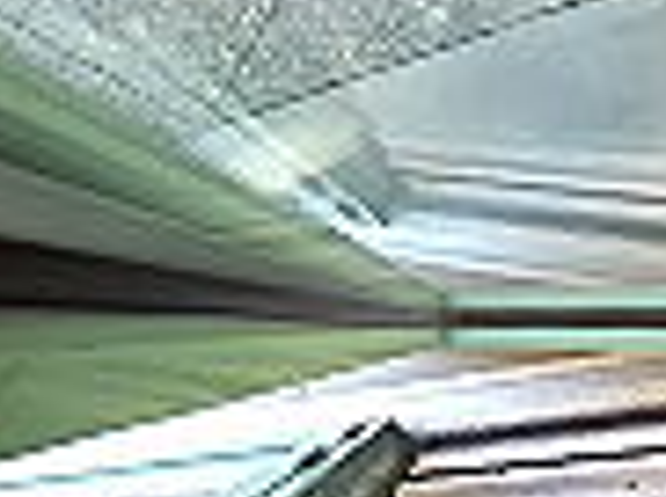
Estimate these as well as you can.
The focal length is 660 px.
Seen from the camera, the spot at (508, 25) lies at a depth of 1.073m.
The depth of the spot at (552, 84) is 1.049m.
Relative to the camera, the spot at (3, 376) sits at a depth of 0.162m.
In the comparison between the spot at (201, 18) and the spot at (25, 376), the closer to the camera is the spot at (25, 376).
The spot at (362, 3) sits 1.173m from the camera.
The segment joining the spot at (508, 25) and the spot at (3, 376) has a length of 1.050m.
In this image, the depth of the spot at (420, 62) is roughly 1.129m.
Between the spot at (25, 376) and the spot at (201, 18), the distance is 1.235m.
